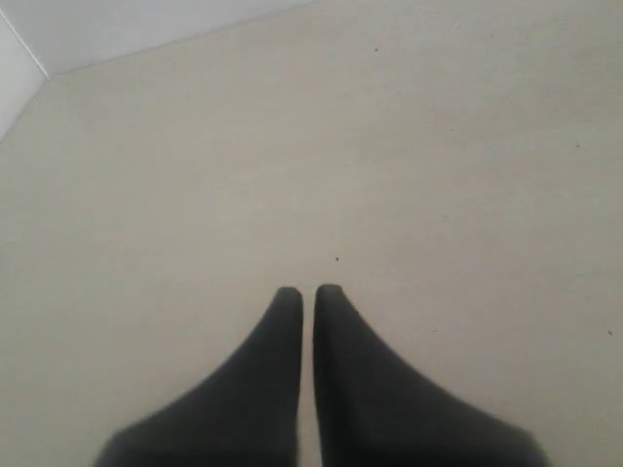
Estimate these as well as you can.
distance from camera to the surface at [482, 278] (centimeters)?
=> It's 27.1 centimeters away.
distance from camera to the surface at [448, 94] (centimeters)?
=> It's 40.0 centimeters away.
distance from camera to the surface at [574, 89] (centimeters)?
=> It's 36.3 centimeters away.
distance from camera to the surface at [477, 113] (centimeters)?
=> It's 37.3 centimeters away.
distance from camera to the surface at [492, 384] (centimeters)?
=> It's 23.0 centimeters away.
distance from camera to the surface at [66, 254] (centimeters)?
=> It's 38.4 centimeters away.
